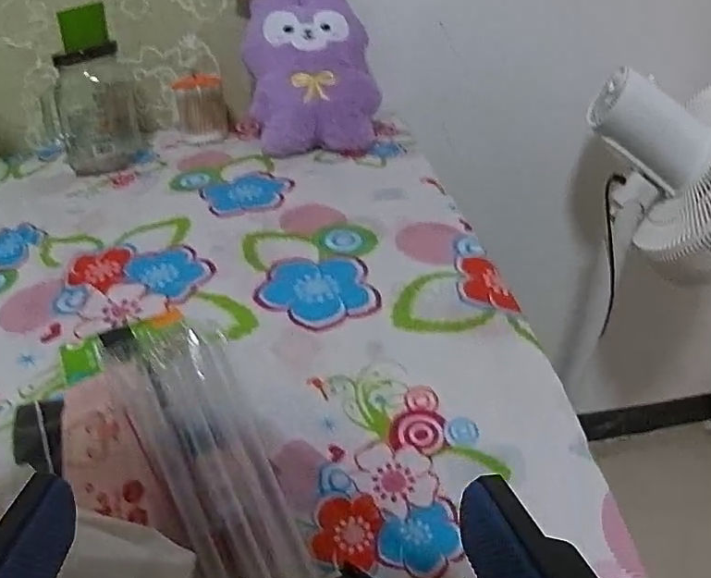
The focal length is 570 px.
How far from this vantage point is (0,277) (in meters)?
0.390

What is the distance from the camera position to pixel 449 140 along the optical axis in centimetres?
75.2

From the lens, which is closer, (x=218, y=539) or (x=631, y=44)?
(x=218, y=539)

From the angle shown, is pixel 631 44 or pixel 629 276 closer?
pixel 631 44

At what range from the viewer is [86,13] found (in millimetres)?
484

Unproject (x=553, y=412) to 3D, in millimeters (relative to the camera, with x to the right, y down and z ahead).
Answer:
(102, 61, 274)

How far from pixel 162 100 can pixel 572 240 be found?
63.9cm

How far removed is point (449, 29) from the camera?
671 mm

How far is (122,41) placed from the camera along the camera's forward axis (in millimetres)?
617

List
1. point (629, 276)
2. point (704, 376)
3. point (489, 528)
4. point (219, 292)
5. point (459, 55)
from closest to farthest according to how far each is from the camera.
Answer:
point (489, 528) < point (219, 292) < point (459, 55) < point (629, 276) < point (704, 376)

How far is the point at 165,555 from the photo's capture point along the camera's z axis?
159 millimetres

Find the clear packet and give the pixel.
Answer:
(215, 483)

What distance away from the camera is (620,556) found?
203 mm

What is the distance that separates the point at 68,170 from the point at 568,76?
0.661m

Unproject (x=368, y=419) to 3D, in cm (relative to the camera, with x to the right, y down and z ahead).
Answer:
(0.7, 6.3, 27.2)

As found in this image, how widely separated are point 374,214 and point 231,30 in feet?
1.152

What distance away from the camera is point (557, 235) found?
0.854 metres

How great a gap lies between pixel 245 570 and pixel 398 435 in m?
0.115
